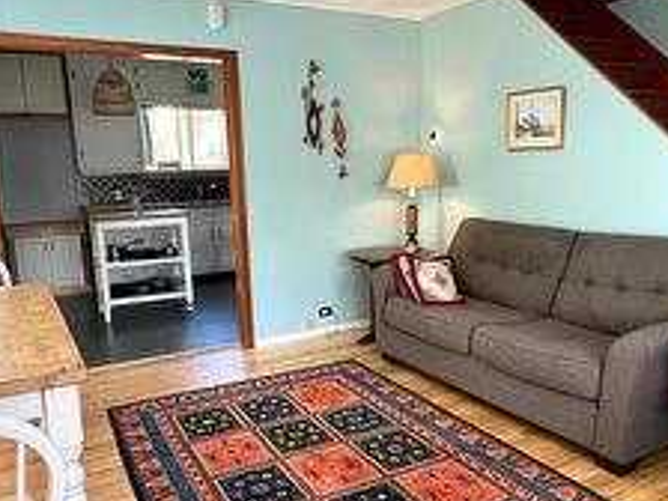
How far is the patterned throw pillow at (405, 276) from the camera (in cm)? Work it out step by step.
Edges: (405, 250), (412, 300)
Actual span: about 30.9 cm
Span in the image = sqrt((412 - 405)^2 + (300 - 250)^2) = 50 px
Focal length: about 600 px
Distance from the camera = focal length * actual span / span in the image = 600 * 30.9 / 50 = 370.8 cm
